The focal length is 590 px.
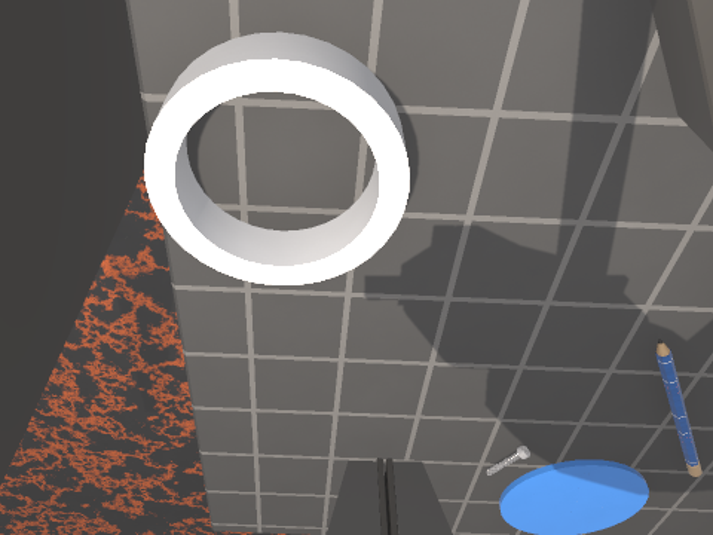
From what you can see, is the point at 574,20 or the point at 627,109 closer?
the point at 574,20

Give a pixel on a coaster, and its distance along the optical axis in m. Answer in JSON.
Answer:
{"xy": [574, 497], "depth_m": 0.413}

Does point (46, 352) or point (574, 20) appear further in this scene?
point (46, 352)

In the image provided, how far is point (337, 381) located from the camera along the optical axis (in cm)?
33.1

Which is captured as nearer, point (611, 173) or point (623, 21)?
point (623, 21)

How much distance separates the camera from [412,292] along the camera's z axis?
288 mm

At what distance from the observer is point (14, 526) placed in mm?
2218

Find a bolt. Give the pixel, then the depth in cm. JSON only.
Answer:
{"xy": [520, 454], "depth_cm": 37.3}

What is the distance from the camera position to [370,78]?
0.687ft

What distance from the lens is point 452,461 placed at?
1.273ft

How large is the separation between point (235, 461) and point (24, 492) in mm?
2118

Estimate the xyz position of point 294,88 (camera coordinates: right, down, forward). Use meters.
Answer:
(-0.020, -0.059, 0.193)

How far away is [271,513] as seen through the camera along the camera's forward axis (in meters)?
0.430

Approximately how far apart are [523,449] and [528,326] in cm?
10.9

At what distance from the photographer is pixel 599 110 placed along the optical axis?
9.04 inches

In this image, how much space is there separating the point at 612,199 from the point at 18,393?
48.2cm

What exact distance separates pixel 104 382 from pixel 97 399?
88mm

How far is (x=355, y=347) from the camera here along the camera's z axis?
313mm

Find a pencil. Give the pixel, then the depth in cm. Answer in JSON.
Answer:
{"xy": [678, 407], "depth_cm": 34.3}

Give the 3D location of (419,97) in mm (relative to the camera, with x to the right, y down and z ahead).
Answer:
(23, -63, 223)
